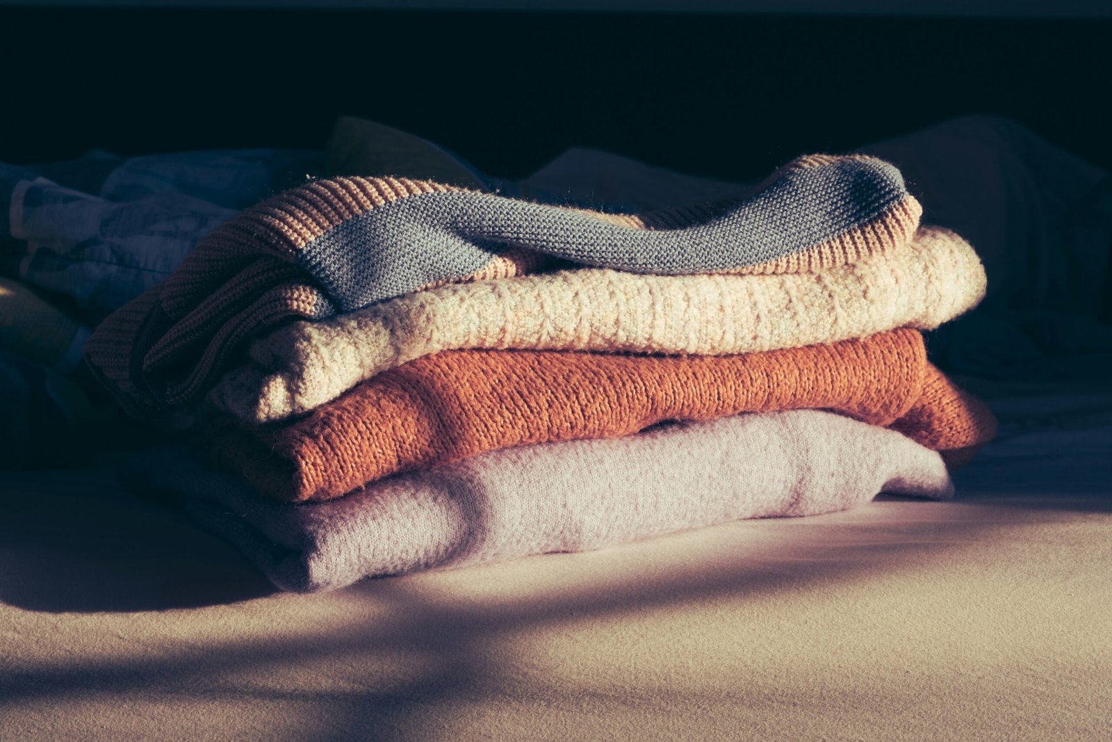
**Question:** Before I go further, how long is the stack of folded sweaters at [546, 369] (cm)?
**Answer:** Approximately 40 cm.

**Question:** I'd like to know the distance between the cream cable knit sweater at [607, 317] and the stack of folded sweaters at [546, 369]. [cm]
**Answer:** Approximately 4 cm.

**Question:** Estimate how far from the lens the stack of folded sweaters at [546, 369] is. [cm]
**Answer:** Approximately 73 cm.

**Question:** What would the cream cable knit sweater at [607, 317] measure tip to tip (cm)?
**Answer:** Approximately 35 cm.

